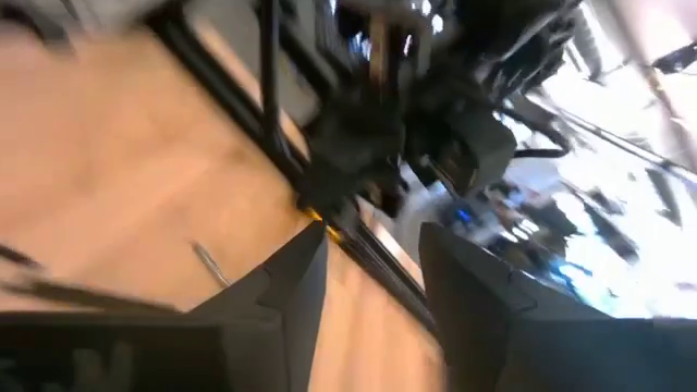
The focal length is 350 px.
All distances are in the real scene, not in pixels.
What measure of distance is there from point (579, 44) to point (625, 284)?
2943 millimetres

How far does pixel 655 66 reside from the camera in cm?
360.2

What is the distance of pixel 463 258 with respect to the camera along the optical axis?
80 mm

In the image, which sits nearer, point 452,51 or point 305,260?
point 305,260

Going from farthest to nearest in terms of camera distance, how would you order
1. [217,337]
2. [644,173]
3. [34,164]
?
1. [644,173]
2. [34,164]
3. [217,337]

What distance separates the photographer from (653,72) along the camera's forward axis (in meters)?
3.681

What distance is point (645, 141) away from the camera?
159.87 inches

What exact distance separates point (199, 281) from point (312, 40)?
813 mm

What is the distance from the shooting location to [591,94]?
4.198 meters

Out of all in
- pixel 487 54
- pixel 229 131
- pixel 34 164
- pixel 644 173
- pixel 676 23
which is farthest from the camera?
pixel 644 173

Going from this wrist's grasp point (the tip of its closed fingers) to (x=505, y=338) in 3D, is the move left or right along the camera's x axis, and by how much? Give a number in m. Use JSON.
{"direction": "right", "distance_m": 0.017}

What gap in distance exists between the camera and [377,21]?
7.20 inches

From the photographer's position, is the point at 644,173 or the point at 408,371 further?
the point at 644,173

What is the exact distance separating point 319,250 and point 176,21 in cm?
52.8

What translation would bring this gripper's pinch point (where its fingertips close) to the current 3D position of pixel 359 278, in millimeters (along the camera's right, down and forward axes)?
(13, 113, 466)

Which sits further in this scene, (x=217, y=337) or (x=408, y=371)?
(x=408, y=371)

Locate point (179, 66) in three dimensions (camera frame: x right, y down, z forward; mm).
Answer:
(-237, -187, 500)

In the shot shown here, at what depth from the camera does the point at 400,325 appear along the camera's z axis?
0.594 m

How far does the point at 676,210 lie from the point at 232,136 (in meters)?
5.374

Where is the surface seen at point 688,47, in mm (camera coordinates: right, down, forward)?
(3211, -1405, 3274)

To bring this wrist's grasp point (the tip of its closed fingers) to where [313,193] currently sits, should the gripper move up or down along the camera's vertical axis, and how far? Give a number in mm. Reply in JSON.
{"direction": "up", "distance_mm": 21}

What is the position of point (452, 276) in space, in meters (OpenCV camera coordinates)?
(0.025, 0.018, 0.081)

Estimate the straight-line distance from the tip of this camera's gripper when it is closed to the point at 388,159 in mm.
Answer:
137

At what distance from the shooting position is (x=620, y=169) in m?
4.267

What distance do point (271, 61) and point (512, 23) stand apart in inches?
13.88

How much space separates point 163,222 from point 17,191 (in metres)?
0.107

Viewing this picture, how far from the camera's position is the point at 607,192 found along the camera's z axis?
4374 millimetres
